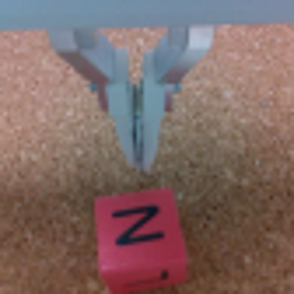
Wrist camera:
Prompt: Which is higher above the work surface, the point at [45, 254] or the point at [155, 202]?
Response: the point at [155, 202]

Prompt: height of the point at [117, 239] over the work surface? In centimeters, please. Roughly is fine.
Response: 3cm

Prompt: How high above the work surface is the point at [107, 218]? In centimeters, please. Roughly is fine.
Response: 3cm

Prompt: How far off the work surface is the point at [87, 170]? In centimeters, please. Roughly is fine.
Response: 0cm

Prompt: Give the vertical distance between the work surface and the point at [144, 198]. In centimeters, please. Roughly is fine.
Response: 3cm

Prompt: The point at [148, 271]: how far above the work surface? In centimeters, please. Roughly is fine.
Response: 3cm

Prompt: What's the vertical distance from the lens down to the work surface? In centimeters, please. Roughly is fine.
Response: 18cm

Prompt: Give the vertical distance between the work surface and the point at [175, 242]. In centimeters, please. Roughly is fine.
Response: 3cm

